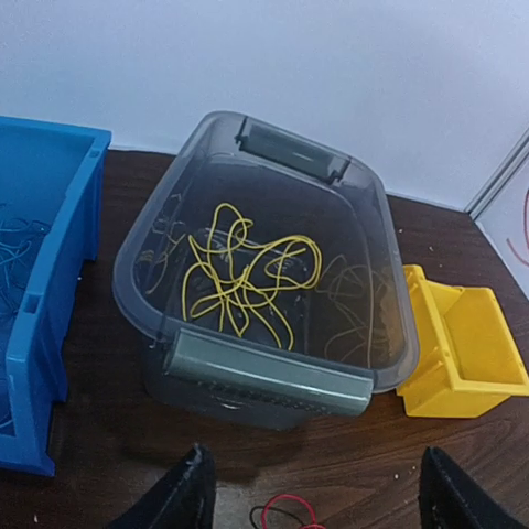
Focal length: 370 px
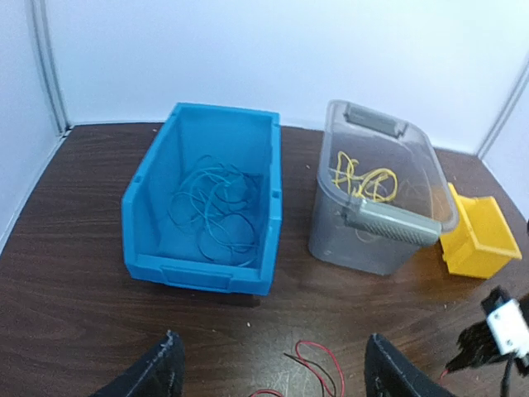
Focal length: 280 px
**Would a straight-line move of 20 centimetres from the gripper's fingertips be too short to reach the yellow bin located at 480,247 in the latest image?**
Yes

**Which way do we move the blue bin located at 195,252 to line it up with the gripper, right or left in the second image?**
Right

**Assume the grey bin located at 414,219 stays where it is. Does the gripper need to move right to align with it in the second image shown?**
Yes

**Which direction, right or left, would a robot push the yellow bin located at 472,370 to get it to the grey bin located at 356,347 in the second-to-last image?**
Left

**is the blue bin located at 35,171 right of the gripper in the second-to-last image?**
No

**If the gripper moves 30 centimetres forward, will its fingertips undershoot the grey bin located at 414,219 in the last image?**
No

